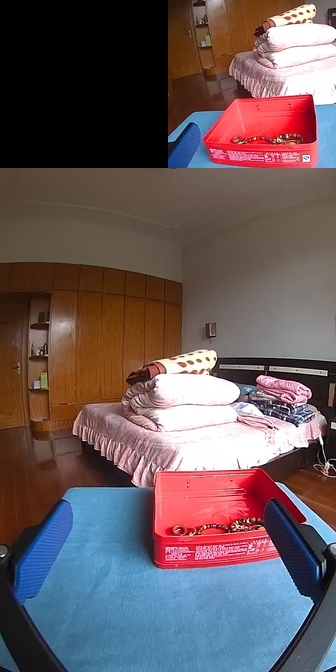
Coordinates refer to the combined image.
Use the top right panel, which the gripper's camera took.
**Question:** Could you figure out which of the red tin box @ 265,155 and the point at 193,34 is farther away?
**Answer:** the point at 193,34

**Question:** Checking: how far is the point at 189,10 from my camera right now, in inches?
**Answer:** approx. 138.9 inches

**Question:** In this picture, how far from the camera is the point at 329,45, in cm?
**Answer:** approx. 138.2 centimetres

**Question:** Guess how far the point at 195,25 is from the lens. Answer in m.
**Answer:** approx. 3.428 metres

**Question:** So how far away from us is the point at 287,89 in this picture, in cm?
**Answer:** approx. 105.3 centimetres

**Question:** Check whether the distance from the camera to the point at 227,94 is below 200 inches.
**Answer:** yes

